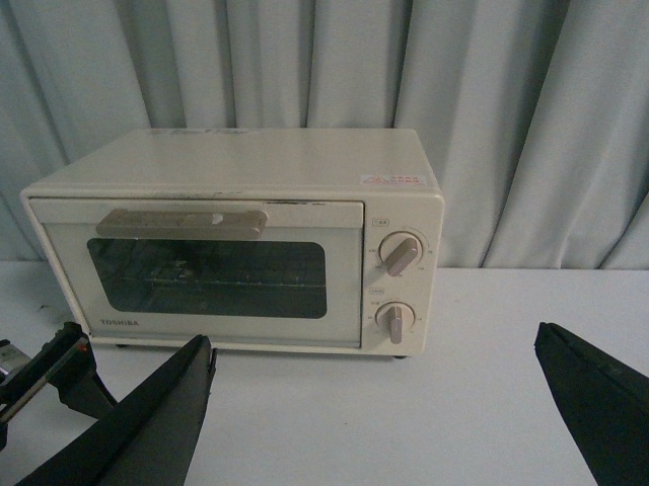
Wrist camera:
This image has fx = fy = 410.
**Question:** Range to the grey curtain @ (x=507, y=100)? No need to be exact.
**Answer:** Approx. 468 mm

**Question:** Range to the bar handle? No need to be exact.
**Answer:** Approx. 317 mm

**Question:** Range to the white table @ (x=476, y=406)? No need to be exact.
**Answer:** Approx. 393 mm

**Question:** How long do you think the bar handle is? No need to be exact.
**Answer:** Approx. 134 mm

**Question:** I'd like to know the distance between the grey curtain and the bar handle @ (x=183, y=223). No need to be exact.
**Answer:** Approx. 389 mm

